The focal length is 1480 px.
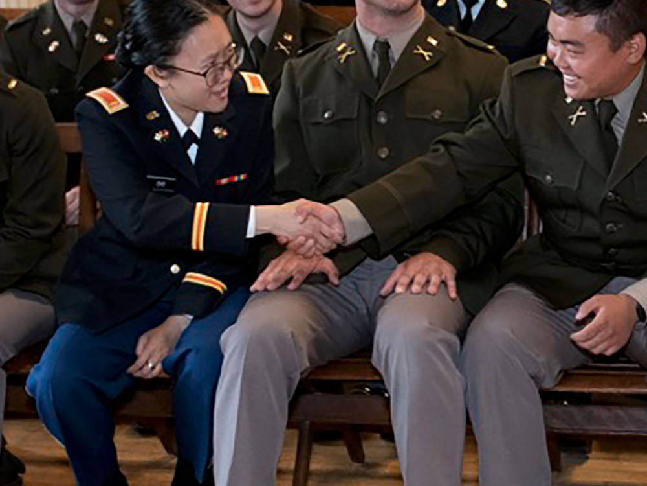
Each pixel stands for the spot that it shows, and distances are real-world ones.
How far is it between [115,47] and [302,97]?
2.42 feet

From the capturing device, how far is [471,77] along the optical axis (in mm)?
3431

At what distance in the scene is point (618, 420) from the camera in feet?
9.46

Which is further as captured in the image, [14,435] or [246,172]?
[14,435]

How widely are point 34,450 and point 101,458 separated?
705 mm

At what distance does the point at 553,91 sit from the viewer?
312cm

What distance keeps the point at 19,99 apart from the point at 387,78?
2.80 feet

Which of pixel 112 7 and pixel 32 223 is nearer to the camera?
pixel 32 223

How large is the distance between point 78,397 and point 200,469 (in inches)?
11.7

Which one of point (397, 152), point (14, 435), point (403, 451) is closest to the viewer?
point (403, 451)

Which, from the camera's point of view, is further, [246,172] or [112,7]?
[112,7]

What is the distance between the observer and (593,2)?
291 centimetres

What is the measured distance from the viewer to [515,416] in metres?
2.84

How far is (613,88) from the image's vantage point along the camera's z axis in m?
3.02

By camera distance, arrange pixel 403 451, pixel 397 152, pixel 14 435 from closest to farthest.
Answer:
pixel 403 451 → pixel 397 152 → pixel 14 435

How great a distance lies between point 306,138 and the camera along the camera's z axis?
346cm

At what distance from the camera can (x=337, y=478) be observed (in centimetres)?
362

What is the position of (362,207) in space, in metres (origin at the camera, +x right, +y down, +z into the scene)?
(0.08, -0.08, 3.13)

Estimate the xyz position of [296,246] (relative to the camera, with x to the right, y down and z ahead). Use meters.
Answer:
(-0.06, 0.01, 3.15)

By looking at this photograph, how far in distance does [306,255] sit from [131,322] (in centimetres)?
41

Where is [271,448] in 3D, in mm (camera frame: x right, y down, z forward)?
(-101, 400, 2887)

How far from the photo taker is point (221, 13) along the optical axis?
11.4 ft

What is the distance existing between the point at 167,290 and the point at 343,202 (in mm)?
444
